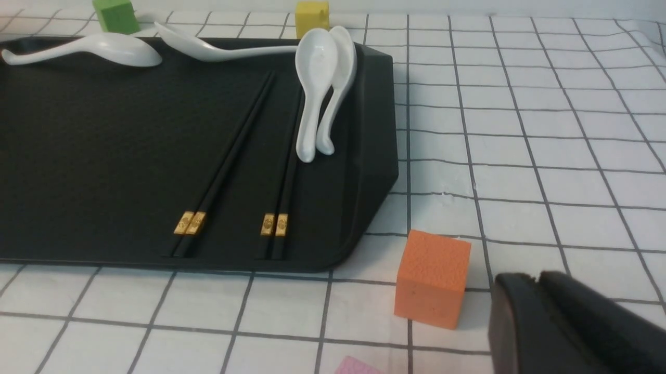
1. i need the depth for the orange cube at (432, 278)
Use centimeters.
The camera sees the orange cube at (432, 278) at a depth of 23.2 cm.
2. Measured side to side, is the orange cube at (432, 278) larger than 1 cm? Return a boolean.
true
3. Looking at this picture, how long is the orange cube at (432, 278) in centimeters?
The estimate for the length of the orange cube at (432, 278) is 4.6 cm.
